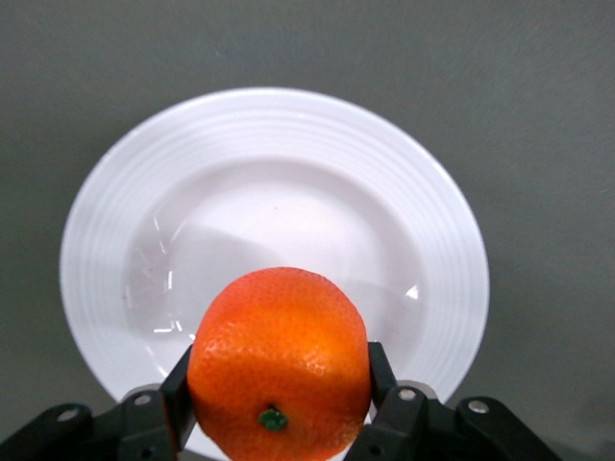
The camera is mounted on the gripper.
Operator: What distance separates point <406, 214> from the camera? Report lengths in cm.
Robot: approximately 18.6 cm
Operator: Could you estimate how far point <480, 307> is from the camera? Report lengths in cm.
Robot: approximately 20.0 cm
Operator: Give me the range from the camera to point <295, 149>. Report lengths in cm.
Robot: approximately 17.6 cm
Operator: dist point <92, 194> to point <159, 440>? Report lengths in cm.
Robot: approximately 13.4 cm
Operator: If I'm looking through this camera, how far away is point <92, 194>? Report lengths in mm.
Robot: approximately 180 mm
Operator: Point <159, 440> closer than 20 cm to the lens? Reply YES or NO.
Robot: YES
